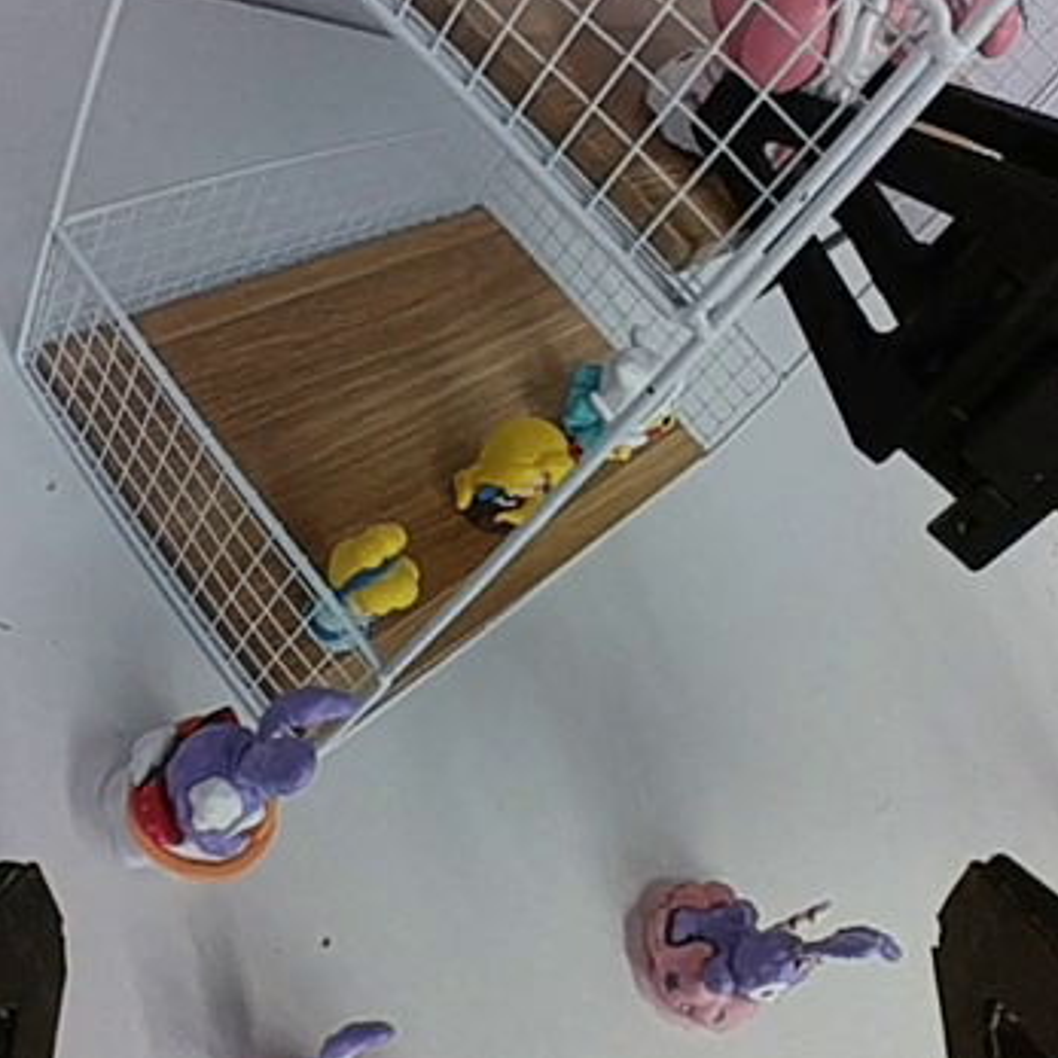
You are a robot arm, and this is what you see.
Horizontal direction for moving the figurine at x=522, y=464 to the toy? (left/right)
right
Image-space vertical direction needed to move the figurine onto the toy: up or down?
down
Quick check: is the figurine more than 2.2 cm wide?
yes
